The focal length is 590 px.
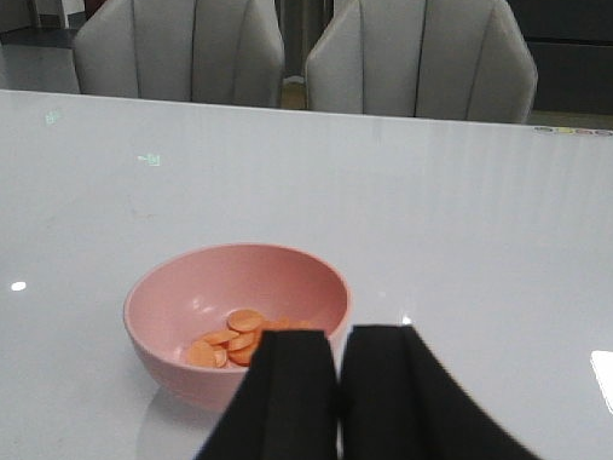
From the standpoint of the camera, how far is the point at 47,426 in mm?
351

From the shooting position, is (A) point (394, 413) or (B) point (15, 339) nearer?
(A) point (394, 413)

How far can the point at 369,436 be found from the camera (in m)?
0.083

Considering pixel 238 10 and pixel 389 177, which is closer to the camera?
pixel 389 177

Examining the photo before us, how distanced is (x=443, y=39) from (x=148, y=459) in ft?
3.719

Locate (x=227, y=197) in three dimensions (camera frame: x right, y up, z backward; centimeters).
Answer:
(-8.3, 3.4, -63.4)

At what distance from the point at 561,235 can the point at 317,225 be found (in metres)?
0.237

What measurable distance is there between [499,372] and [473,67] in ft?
3.185

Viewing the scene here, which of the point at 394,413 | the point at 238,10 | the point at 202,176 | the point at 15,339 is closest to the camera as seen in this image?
the point at 394,413

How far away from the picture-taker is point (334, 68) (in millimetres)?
1244

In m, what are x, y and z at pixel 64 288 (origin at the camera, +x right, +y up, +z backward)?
(-0.189, -0.045, -0.476)

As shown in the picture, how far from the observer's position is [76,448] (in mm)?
338

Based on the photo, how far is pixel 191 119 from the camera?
34.60 inches

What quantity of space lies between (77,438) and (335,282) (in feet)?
0.576

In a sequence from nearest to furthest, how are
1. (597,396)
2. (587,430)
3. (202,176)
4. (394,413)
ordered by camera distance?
1. (394,413)
2. (587,430)
3. (597,396)
4. (202,176)

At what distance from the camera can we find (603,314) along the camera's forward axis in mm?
460

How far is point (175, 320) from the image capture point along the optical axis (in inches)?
15.78

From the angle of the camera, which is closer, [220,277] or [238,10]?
[220,277]

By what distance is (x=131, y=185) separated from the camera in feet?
2.161

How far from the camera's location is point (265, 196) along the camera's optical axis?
63.9 cm

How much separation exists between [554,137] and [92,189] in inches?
24.27

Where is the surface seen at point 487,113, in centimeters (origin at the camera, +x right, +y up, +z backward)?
(37.5, 24.1, -121.8)

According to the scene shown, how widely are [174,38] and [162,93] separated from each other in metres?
0.131
